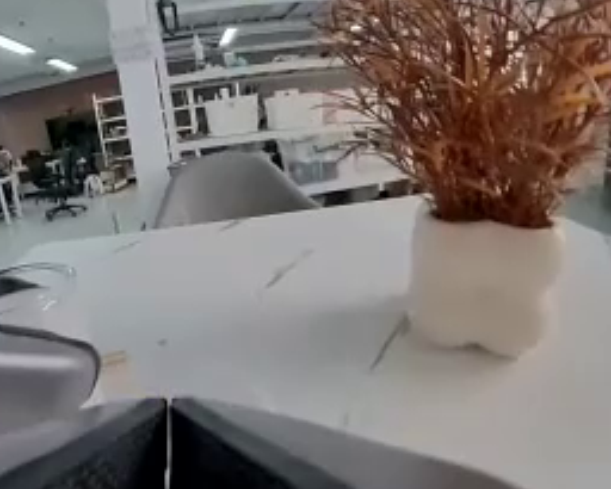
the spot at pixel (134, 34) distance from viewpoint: 169.4 centimeters
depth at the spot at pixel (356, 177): 261.8 centimeters
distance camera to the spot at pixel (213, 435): 8.2 centimeters
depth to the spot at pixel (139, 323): 27.3 centimeters
